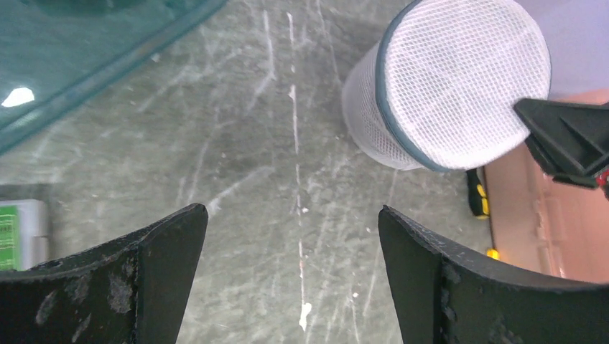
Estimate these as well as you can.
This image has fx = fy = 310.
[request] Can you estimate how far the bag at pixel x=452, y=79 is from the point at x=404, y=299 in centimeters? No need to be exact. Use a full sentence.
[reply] The bag at pixel x=452, y=79 lies at a distance from the point at x=404, y=299 of about 22 centimetres.
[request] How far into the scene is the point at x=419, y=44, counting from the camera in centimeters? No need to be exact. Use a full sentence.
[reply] The image puts the point at x=419, y=44 at a depth of 26 centimetres.
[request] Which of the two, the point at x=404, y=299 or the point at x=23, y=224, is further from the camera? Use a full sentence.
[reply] Measured from the camera, the farther of the point at x=404, y=299 and the point at x=23, y=224 is the point at x=23, y=224.
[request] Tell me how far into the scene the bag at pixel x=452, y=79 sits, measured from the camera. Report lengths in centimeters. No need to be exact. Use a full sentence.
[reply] The camera is separated from the bag at pixel x=452, y=79 by 26 centimetres.
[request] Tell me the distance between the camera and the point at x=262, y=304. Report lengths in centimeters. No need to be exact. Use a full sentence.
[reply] From the look of it, the point at x=262, y=304 is 37 centimetres from the camera.
